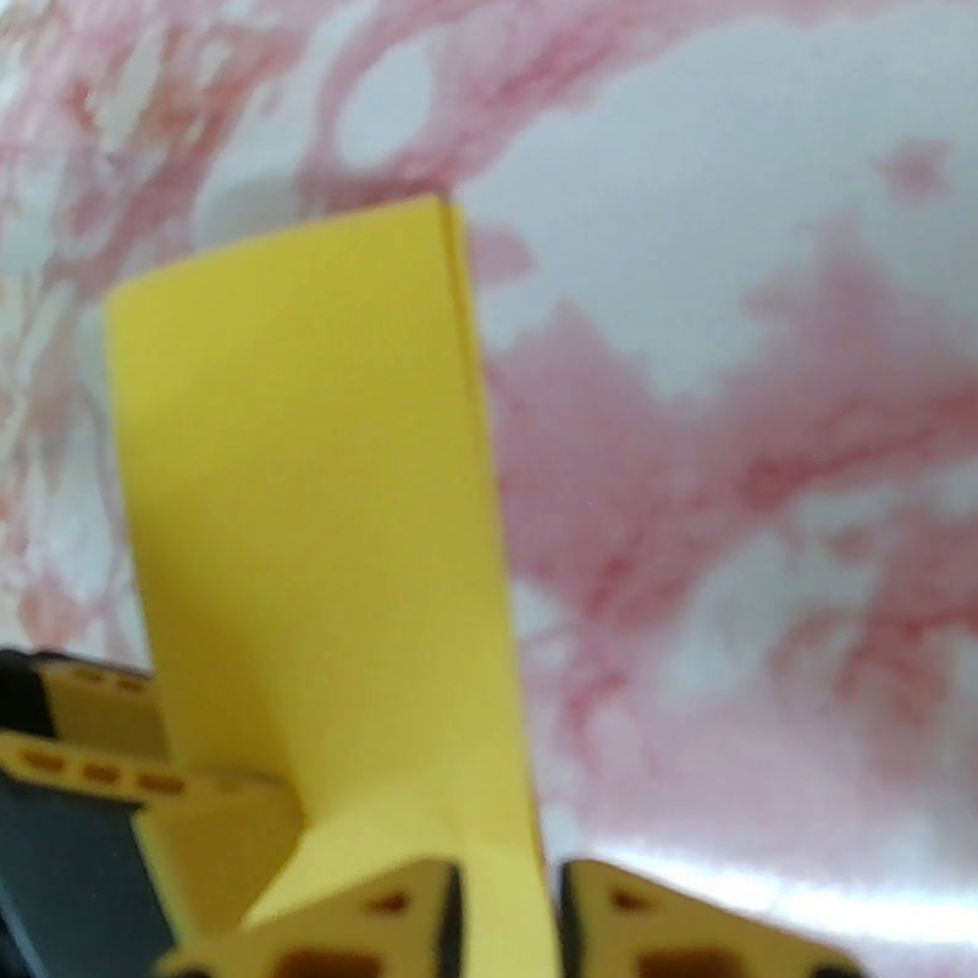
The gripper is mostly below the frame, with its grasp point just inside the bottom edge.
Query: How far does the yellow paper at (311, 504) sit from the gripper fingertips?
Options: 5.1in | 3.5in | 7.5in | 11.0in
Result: 3.5in
